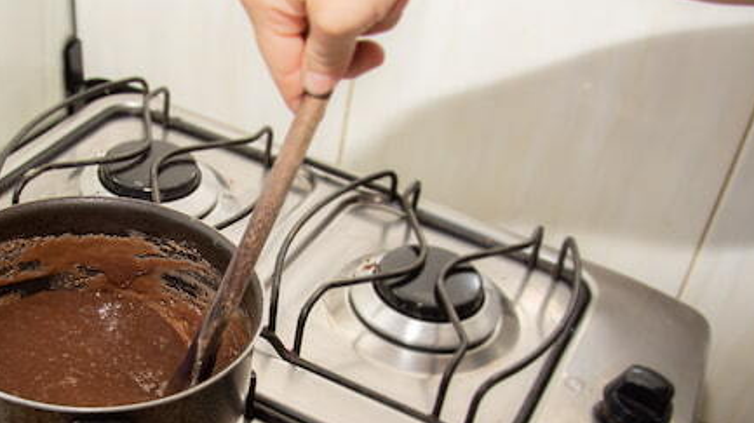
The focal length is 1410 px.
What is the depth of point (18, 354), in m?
0.83
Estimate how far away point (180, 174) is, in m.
1.00
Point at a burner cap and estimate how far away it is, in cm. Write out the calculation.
Location: (141, 173)
Edge pixels: (98, 169), (199, 178)
Size in the image = √((199 - 98)² + (178 - 169)²) = 101 px
Physical size ≈ 7.1 cm
Depth = focal length × physical size / size in the image = 1410 × 7.1 / 101 = 99.1 cm
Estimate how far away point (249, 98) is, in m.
1.13
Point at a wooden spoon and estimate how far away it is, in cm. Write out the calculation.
Location: (251, 244)
Edge pixels: (181, 390), (317, 98)
Size in the image = √((317 - 181)² + (390 - 98)²) = 322 px
Physical size ≈ 16.9 cm
Depth = focal length × physical size / size in the image = 1410 × 16.9 / 322 = 74.0 cm
